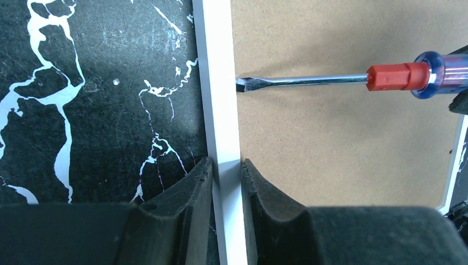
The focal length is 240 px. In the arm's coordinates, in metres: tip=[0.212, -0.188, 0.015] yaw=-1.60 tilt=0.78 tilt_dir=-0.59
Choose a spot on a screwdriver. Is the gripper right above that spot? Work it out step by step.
Screwdriver: pixel (434, 75)
Where the gripper would land: (225, 163)
Offset right in the picture ≈ 0.080 m
Offset up in the picture ≈ 0.053 m
Picture right, in the arm's axes = (cos(yaw), sin(yaw)) = (cos(-1.60), sin(-1.60)) = (-0.029, -1.000)
Picture up, in the arm's axes = (-sin(yaw), cos(yaw)) = (1.000, -0.029)
Move = offset right × picture right + offset up × picture up = 0.080 × (-0.029, -1.000) + 0.053 × (1.000, -0.029) = (0.051, -0.082) m
Goal = tip + move = (0.212, -0.188) + (0.051, -0.082) = (0.263, -0.270) m
Distance to move = √(0.051² + (-0.082)²) = 0.097 m
Lined up (within 0.02 m)? 0.097 ≥ 0.02, so no
